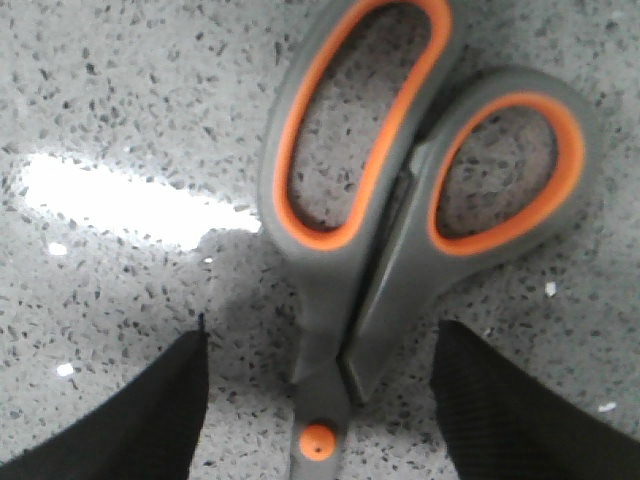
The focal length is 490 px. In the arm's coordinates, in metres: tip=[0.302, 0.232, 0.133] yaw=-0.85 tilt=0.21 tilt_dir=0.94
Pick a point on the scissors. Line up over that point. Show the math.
Scissors: pixel (358, 310)
Going straight down, the gripper lands at: (327, 347)
Offset right in the image: about 0.008 m
Offset up in the image: about 0.009 m
Image right, in the arm's axes = (cos(yaw), sin(yaw)) = (cos(-0.85), sin(-0.85)) = (0.660, -0.751)
Image up, in the arm's axes = (-sin(yaw), cos(yaw)) = (0.751, 0.660)
Move = offset right * image right + offset up * image up = 0.008 * (0.660, -0.751) + 0.009 * (0.751, 0.660) = (0.012, 0.000) m
New position = tip + move = (0.302, 0.232) + (0.012, 0.000) = (0.314, 0.232) m
Distance to move = sqrt(0.012^2 + 0.000^2) = 0.012 m
Lined up before the move (within 0.02 m)? 0.012 < 0.02, so yes
